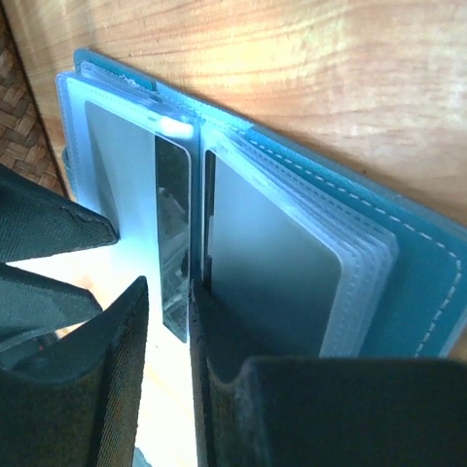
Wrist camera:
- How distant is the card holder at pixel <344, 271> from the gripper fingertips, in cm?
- approx. 8.3 centimeters
